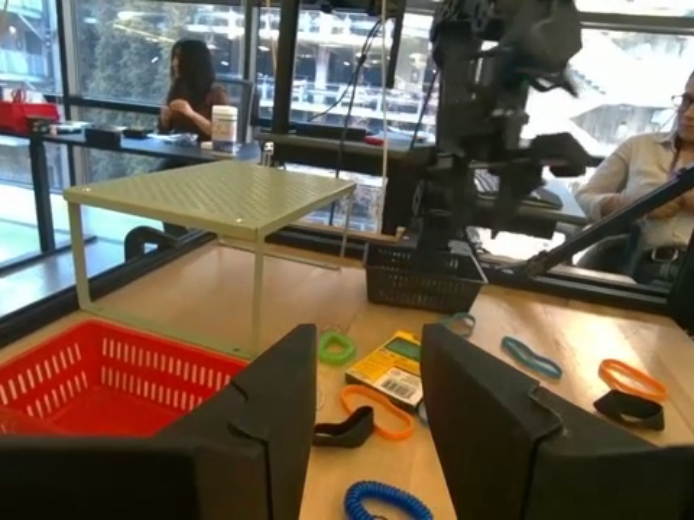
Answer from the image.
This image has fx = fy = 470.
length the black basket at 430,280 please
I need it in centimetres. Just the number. 14.0
